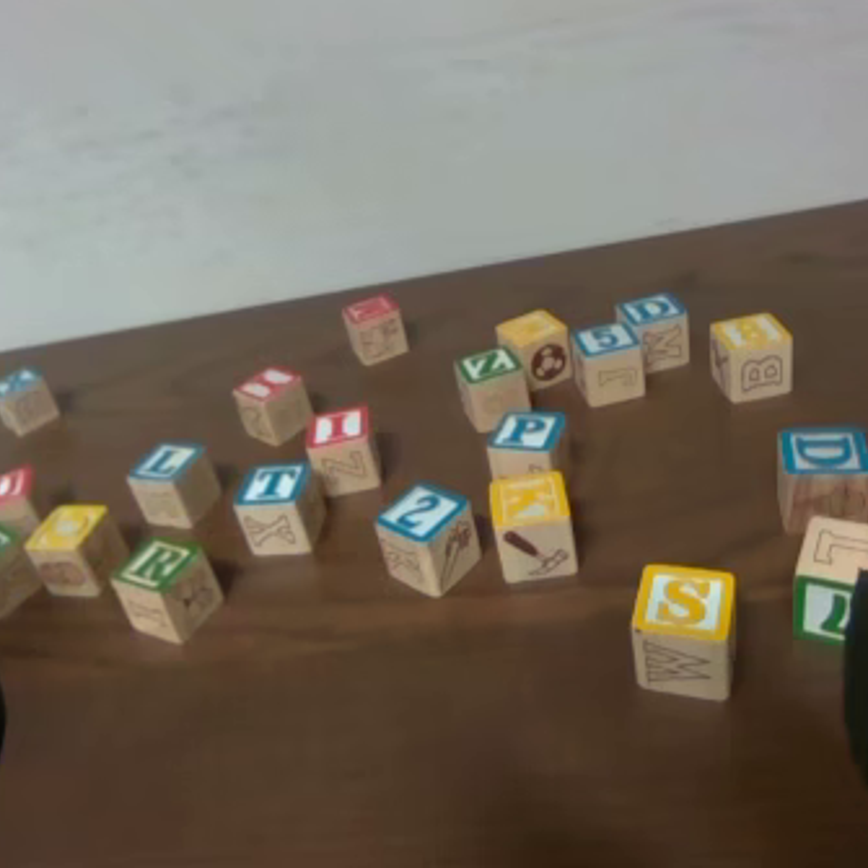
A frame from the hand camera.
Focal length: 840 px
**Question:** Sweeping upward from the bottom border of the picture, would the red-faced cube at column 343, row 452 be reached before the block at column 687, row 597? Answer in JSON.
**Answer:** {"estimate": "no"}

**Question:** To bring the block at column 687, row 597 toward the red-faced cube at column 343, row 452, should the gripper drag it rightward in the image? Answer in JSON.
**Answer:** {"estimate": "no"}

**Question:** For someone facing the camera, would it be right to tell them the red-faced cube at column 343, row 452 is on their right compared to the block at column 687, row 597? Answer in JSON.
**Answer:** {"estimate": "yes"}

